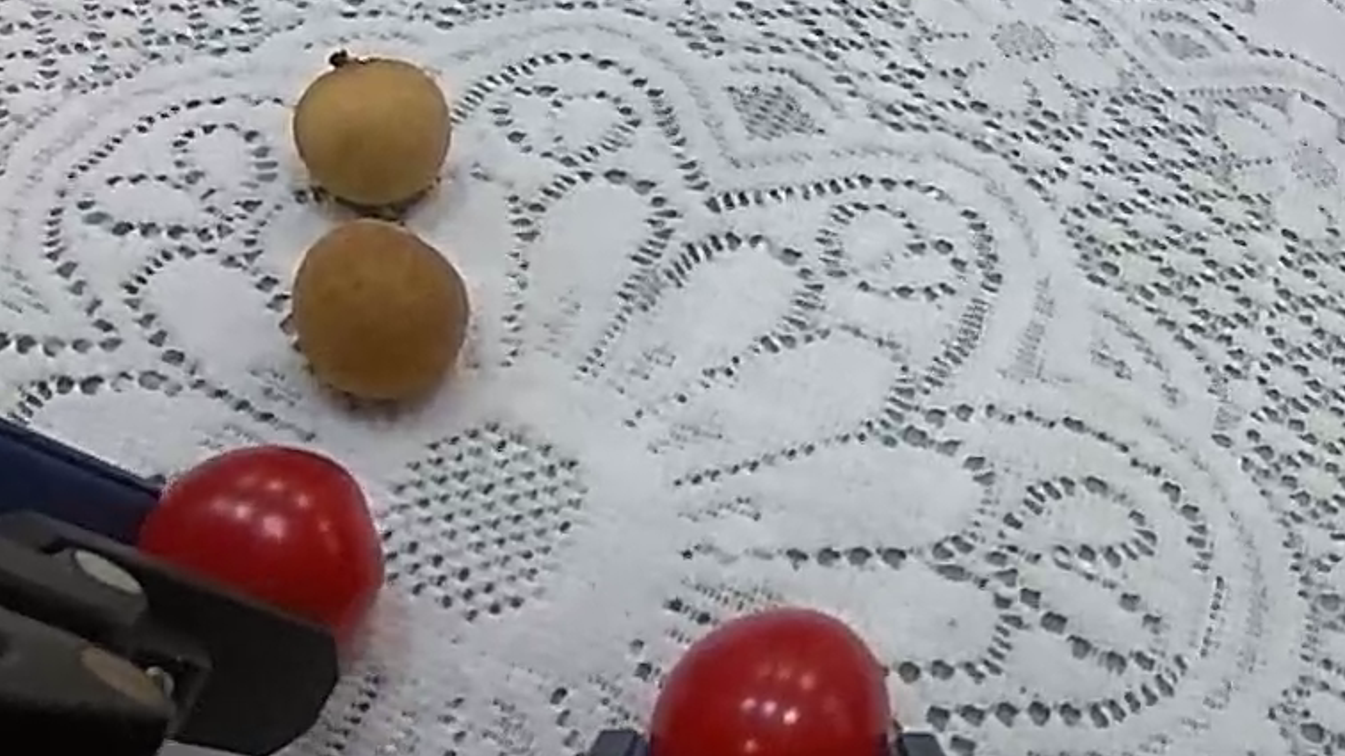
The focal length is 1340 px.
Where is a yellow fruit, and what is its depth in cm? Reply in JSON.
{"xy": [379, 306], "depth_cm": 18.8}
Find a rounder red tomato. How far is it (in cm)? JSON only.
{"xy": [774, 708], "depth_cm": 14.3}
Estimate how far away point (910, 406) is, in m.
0.222
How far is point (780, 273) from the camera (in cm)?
23.6
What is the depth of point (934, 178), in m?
0.261
